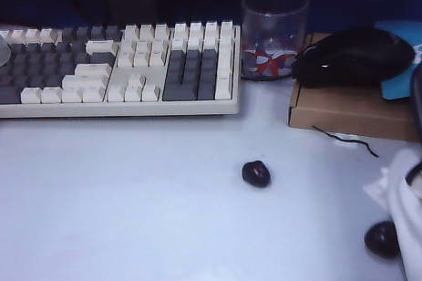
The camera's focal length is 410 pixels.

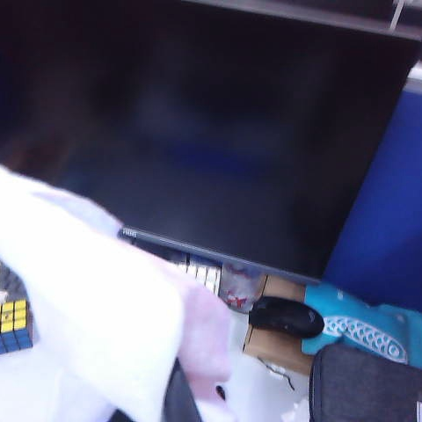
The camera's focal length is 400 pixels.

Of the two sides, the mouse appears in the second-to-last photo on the right.
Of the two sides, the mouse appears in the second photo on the right.
